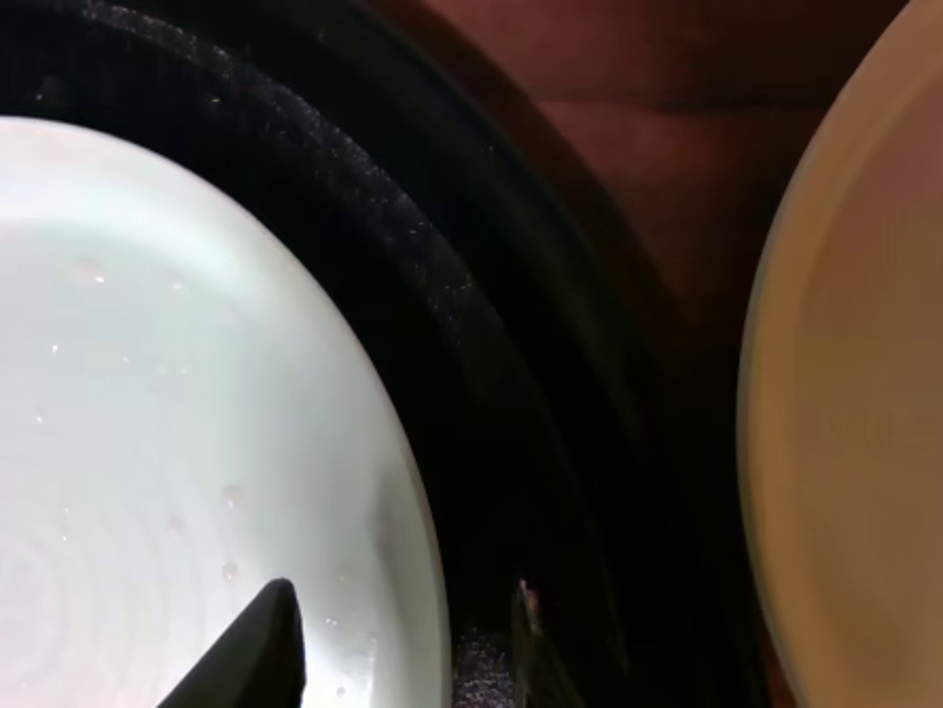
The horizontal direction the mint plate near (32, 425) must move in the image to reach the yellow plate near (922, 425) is right.
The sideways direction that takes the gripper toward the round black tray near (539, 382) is right.
